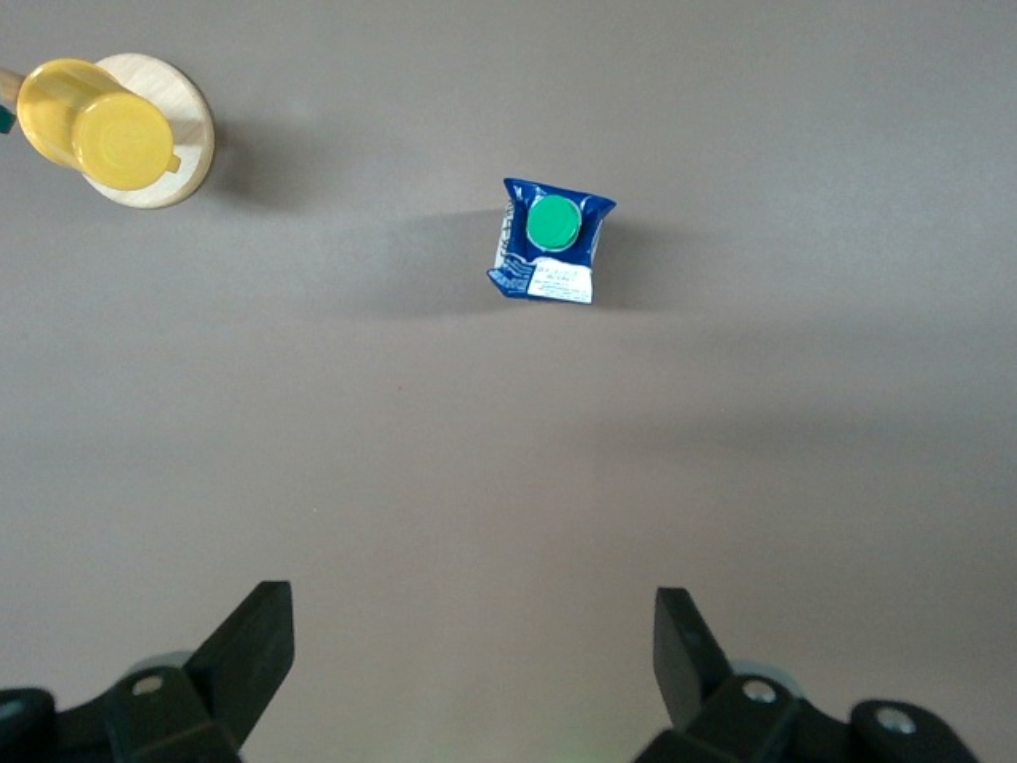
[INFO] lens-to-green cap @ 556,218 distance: 36.7cm
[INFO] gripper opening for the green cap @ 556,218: 3.2cm
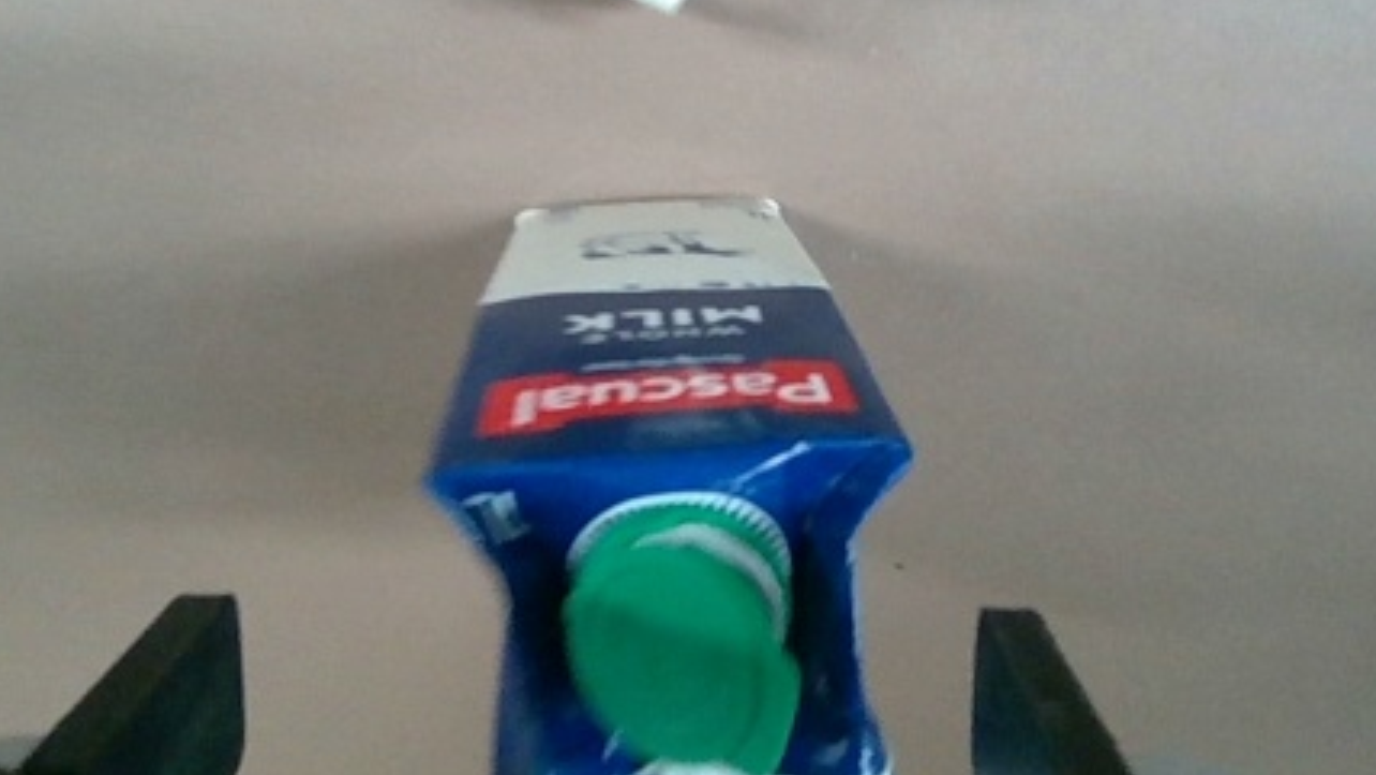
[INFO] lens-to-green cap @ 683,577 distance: 17.2cm
